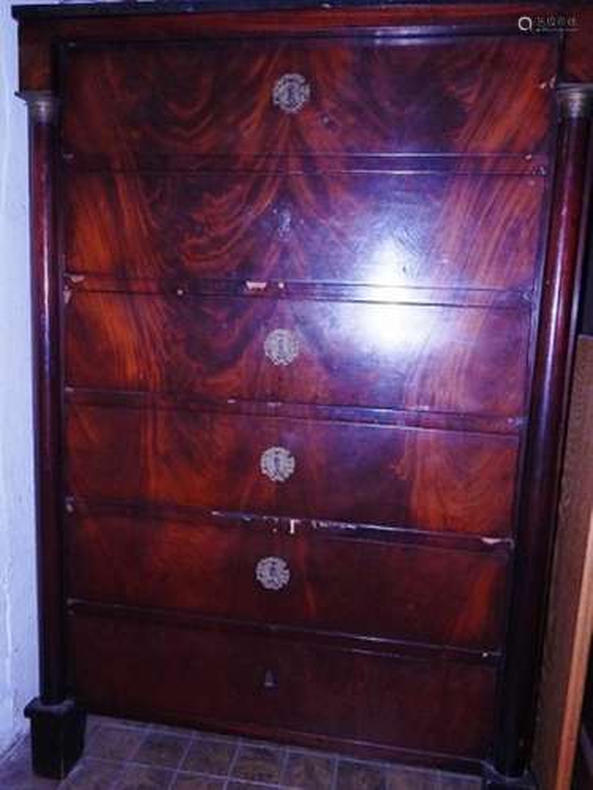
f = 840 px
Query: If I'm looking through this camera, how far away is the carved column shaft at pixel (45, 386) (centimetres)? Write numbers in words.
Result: one hundred fifty-one centimetres
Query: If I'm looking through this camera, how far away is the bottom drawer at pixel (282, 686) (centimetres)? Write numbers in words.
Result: one hundred fifty-six centimetres
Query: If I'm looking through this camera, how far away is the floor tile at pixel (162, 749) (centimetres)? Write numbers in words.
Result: one hundred sixty-seven centimetres
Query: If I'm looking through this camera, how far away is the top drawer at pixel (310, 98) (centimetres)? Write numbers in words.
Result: one hundred forty-one centimetres
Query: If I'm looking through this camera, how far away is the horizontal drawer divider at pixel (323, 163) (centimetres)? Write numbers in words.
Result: one hundred forty-two centimetres
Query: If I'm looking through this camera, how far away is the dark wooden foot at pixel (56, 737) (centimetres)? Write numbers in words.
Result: one hundred fifty-seven centimetres
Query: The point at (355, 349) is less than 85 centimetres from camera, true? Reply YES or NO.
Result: NO
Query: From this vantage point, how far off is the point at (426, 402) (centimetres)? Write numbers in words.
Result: one hundred forty-four centimetres
